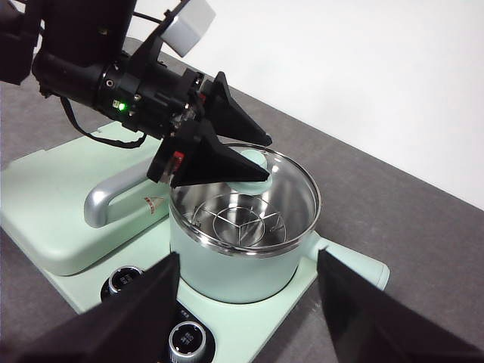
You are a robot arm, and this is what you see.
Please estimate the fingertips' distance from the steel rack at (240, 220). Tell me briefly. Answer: Around 28.8 cm, I'd say.
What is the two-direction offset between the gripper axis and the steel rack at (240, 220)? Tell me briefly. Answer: The gripper should go 0.9 cm left and 12.2 cm down.
